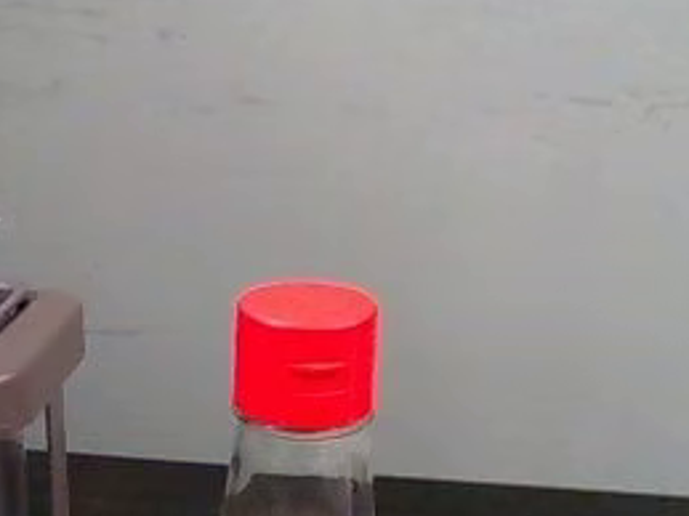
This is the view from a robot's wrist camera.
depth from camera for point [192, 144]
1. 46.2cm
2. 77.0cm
2
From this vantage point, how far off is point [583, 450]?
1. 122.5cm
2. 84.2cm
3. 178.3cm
2
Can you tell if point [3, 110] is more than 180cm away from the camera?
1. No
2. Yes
1
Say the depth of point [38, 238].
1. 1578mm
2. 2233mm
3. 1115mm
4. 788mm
4
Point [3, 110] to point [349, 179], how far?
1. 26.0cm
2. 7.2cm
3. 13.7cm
1
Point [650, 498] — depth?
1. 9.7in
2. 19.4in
2
